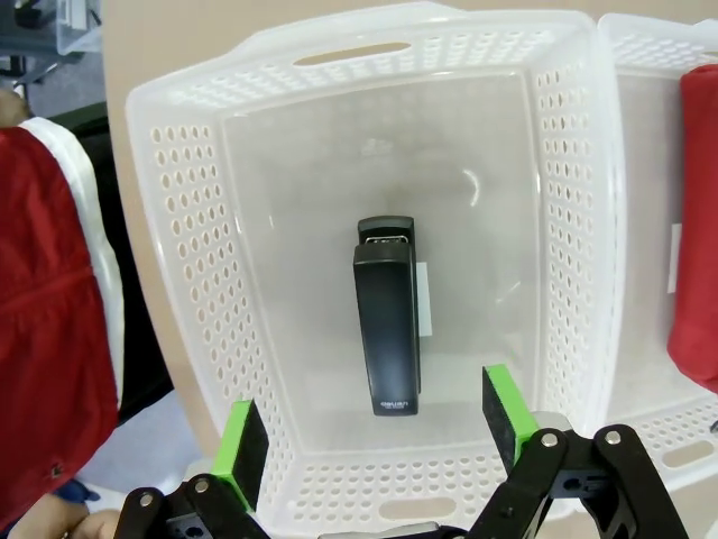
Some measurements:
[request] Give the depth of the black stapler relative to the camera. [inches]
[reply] 8 inches
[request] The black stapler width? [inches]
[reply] 1 inch
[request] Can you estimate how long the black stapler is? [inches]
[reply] 5 inches
